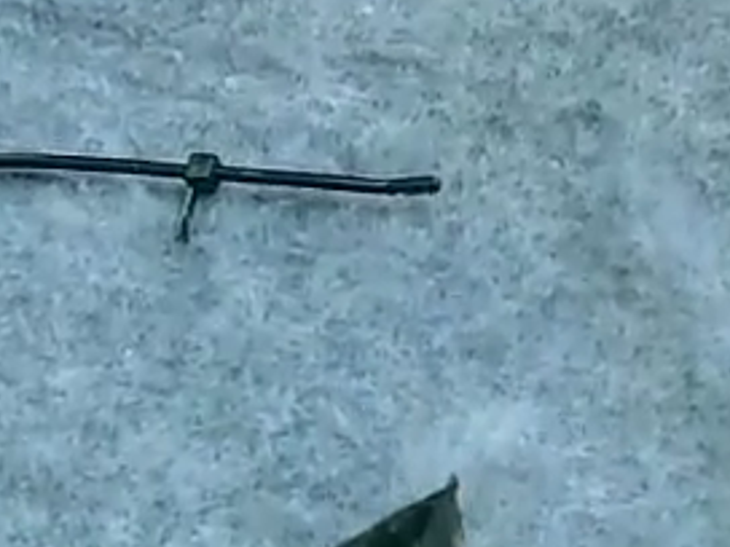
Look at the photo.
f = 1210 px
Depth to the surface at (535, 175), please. 17.3 centimeters
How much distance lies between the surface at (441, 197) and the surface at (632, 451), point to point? 4.5 centimeters
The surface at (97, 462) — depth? 17.5 centimeters
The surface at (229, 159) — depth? 18.2 centimeters
